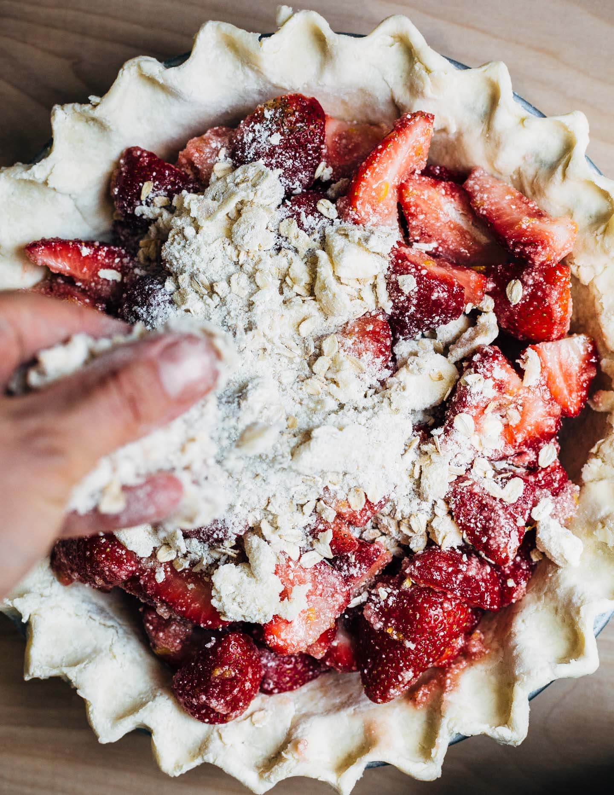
1. What's the range from the camera to the sliced strawberry @ (406,635)?
A) 539 mm
B) 351 mm
B
2. What's the range from the camera to the strawberry slice with white center @ (499,408)?
A) 561 mm
B) 351 mm
B
3. i need the depth for the blue ceramic pie dish rim
A) 364 mm
B) 195 mm
A
4. How distant is the blue ceramic pie dish rim @ (532,111) from the sliced strawberry @ (406,635)?
A) 275 mm
B) 181 mm
C) 119 mm
B
5. does the spot at (28,279) sit further than 700 mm away from the lens
A) Yes
B) No
B
6. Give the depth of the spot at (111,640) relative to the camera.
A) 686 mm
B) 383 mm
B
